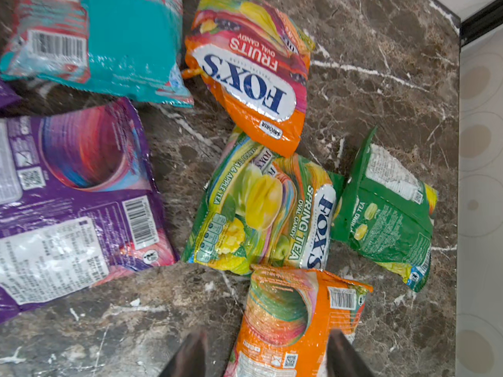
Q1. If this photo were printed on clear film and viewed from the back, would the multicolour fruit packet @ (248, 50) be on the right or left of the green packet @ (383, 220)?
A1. Right.

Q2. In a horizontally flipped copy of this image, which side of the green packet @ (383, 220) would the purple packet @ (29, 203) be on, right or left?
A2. Right.

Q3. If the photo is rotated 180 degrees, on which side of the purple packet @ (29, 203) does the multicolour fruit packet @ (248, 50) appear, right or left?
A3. Left.

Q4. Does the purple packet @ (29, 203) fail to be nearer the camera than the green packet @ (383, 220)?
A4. No.

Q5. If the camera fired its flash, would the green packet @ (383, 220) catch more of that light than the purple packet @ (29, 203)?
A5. No.

